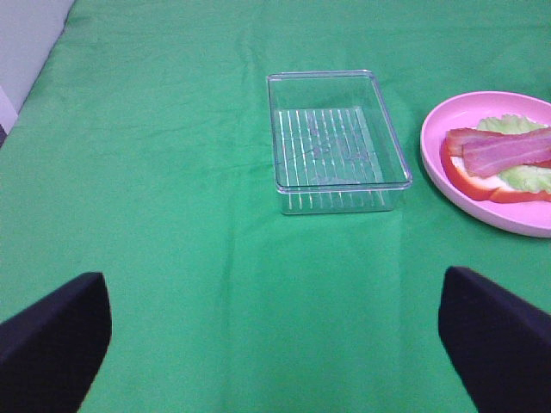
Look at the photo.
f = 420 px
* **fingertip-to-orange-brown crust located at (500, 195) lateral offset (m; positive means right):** +0.240
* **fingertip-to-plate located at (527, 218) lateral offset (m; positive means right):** +0.262
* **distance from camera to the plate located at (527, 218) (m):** 0.436
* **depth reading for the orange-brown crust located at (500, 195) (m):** 0.444
